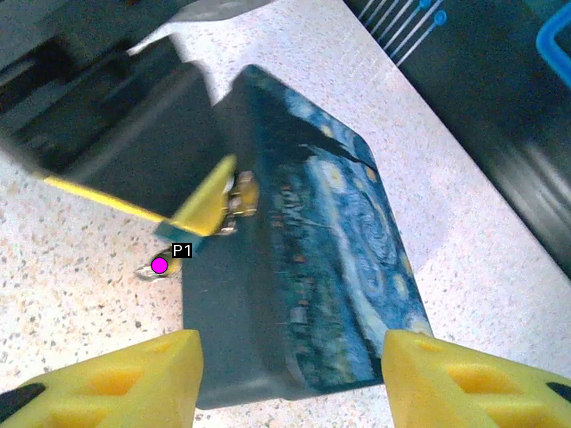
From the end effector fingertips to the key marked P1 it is 8.6 cm.
